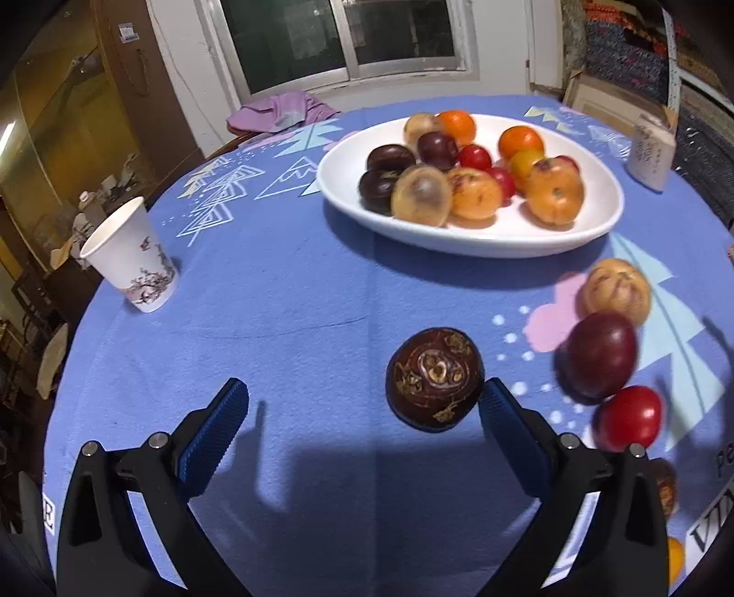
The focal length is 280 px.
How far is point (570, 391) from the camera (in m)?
0.102
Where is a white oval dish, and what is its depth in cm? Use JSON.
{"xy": [347, 156], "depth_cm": 24.2}
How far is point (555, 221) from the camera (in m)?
0.147
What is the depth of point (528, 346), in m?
0.123
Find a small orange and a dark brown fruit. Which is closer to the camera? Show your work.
Small orange: pixel (459, 125), depth ≈ 23.3 cm
Dark brown fruit: pixel (434, 382), depth ≈ 9.6 cm
Depths: 9.6 < 23.3
Closer: dark brown fruit
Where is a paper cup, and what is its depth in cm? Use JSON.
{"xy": [123, 249], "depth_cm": 15.2}
